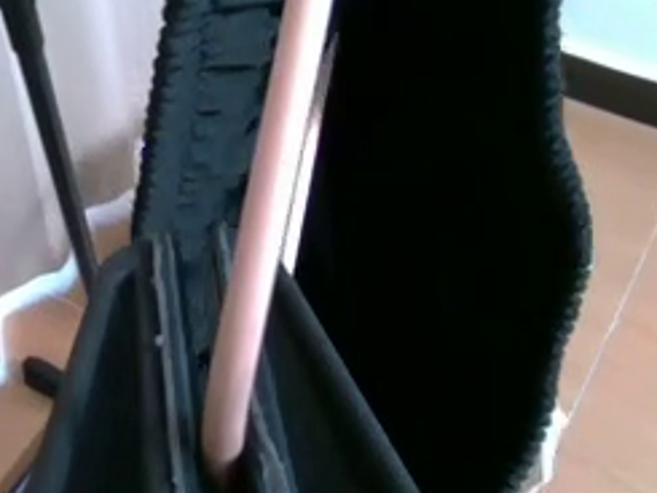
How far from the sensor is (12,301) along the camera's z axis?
1.30 m

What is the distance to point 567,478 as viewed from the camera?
1.30 m

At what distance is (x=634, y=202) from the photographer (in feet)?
5.25

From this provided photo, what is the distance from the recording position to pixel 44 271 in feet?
4.37

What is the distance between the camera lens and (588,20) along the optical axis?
1622 mm

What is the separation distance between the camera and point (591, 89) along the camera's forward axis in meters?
1.70

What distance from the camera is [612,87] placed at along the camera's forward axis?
167.6cm
